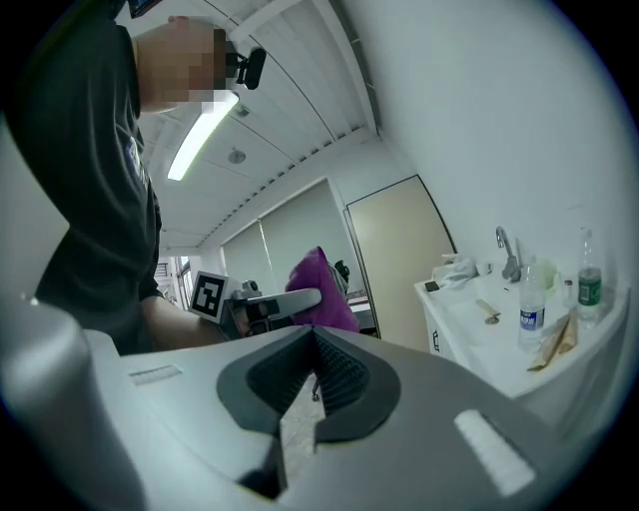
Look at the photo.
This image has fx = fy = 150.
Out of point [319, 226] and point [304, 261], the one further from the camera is point [319, 226].
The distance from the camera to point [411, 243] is 5ft.
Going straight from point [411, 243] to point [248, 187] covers 9ft.
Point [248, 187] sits 9ft from the camera.
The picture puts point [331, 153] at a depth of 7ft.
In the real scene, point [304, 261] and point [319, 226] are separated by 8ft, point to point.
